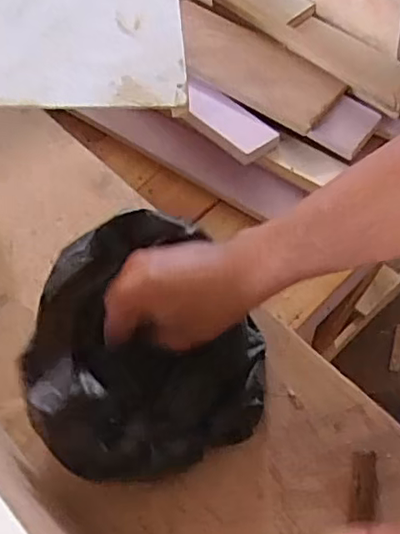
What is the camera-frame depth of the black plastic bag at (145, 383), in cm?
46.1
